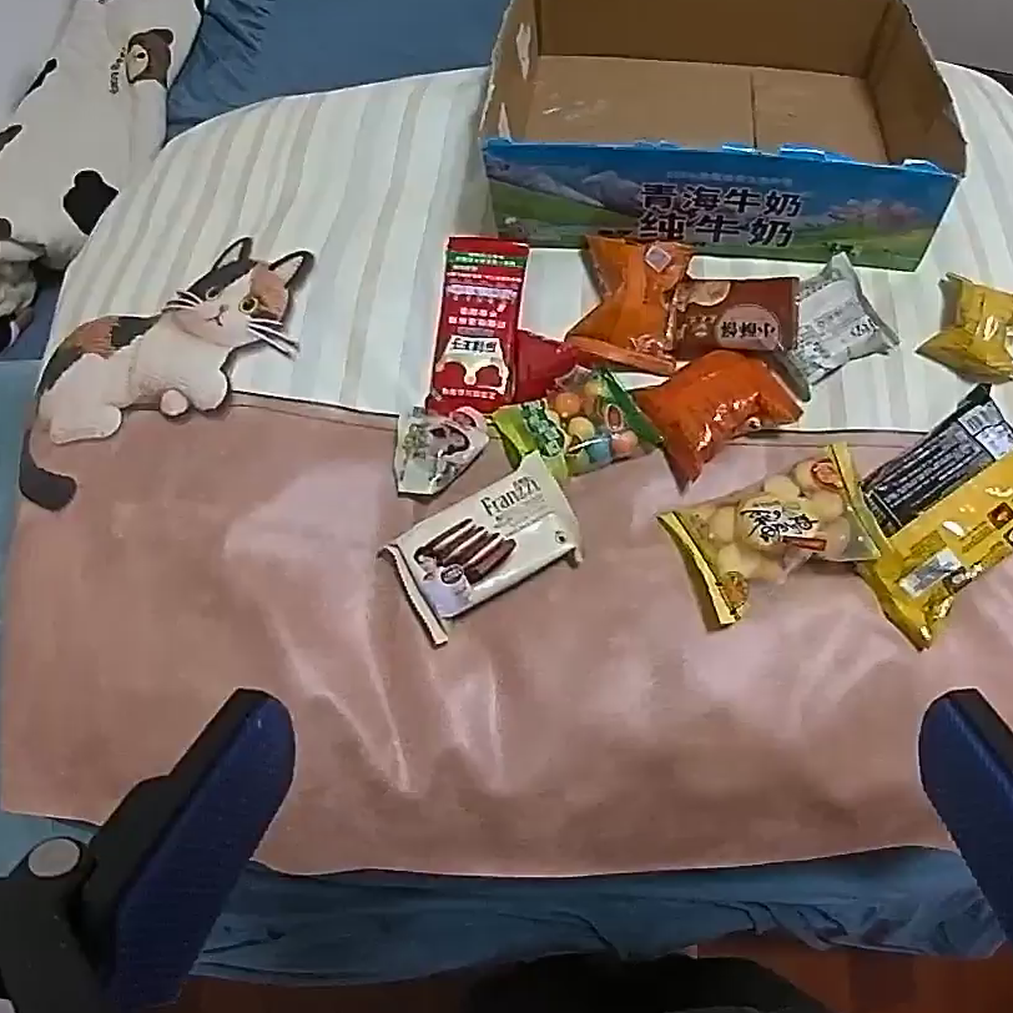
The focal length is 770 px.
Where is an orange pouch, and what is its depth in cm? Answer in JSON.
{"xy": [717, 408], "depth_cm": 43.4}
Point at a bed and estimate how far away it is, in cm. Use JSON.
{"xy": [472, 745], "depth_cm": 38.9}
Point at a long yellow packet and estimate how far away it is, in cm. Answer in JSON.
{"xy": [981, 539], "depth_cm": 39.7}
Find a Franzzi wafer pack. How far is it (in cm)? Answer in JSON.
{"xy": [483, 544], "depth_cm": 41.1}
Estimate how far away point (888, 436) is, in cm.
45.0
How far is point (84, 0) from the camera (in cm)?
98.8
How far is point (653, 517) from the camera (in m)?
0.436
